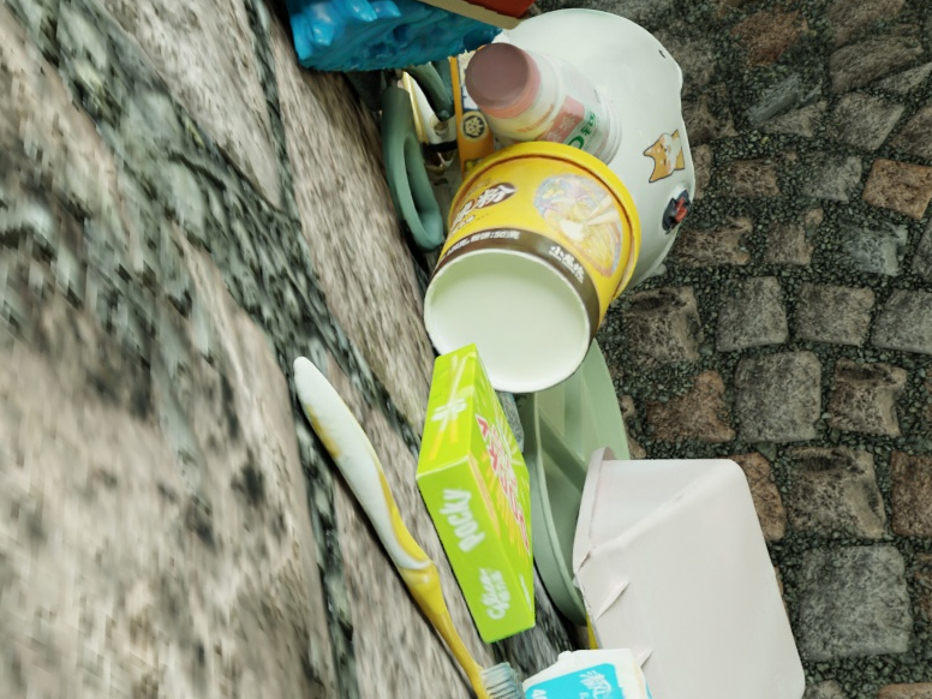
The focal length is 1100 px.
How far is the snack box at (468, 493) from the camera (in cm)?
53.1
